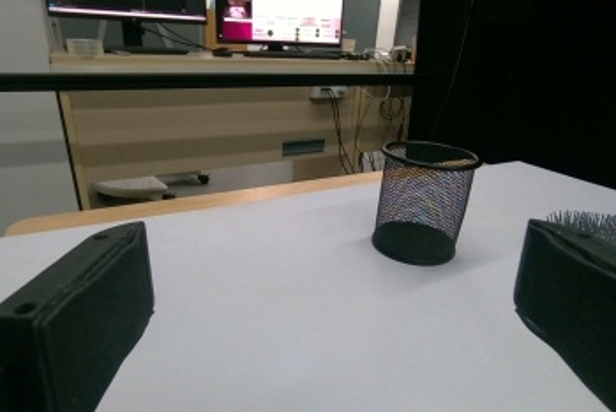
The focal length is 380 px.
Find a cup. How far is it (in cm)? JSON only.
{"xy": [428, 172], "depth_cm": 32.1}
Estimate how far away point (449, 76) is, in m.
1.449
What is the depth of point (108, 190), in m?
1.894
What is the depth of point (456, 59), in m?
1.419
